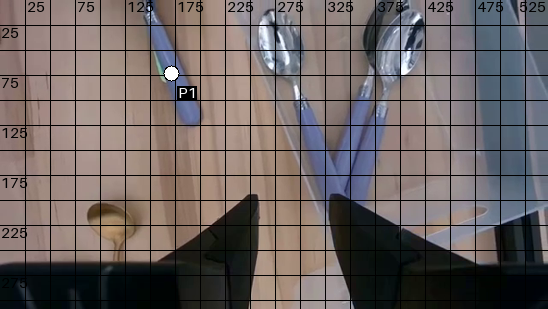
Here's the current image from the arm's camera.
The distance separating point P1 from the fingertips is 17.2 centimeters.
